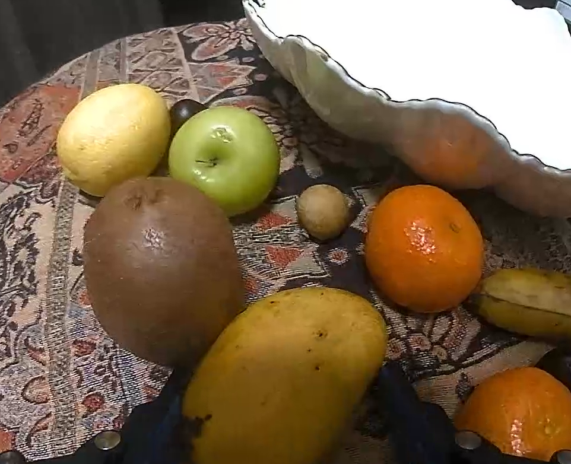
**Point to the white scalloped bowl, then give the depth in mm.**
(412,134), 122 mm

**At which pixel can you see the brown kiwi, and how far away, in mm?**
(161,269), 88 mm

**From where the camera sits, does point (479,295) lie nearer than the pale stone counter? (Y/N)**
There isn't a pale stone counter in this view.

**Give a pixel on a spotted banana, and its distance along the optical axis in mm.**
(559,305), 110 mm

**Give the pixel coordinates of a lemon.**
(113,138)

